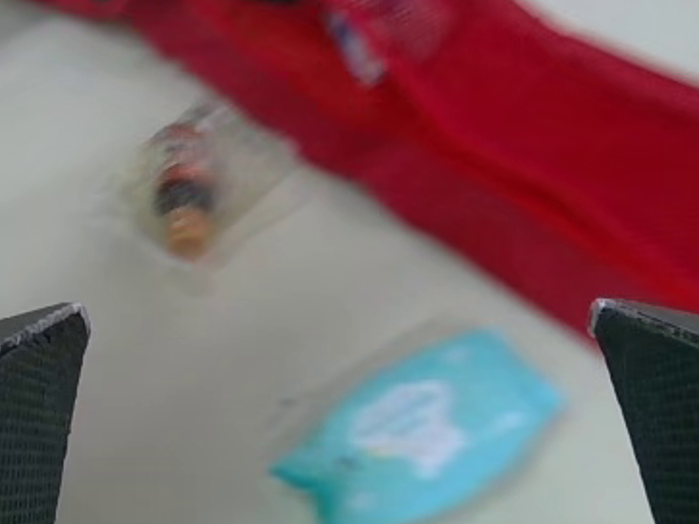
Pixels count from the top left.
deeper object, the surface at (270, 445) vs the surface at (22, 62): surface at (22, 62)
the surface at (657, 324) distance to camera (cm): 9
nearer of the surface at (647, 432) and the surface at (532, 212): surface at (647, 432)
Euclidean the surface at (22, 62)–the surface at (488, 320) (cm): 26
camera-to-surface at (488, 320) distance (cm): 31
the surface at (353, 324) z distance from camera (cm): 30
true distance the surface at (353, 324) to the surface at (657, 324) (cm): 21
